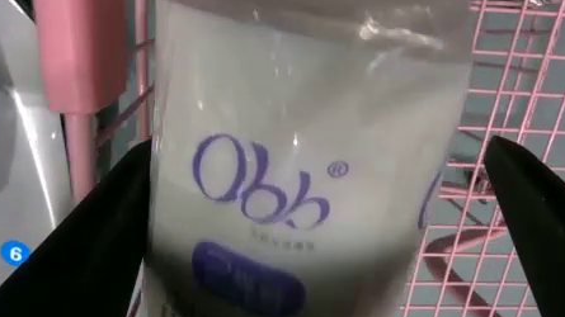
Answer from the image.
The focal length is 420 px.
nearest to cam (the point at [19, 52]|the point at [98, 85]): point at [98, 85]
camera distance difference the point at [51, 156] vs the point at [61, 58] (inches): 21.1
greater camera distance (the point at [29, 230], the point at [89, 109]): point at [29, 230]
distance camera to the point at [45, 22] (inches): 3.8
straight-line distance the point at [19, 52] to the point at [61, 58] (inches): 22.9
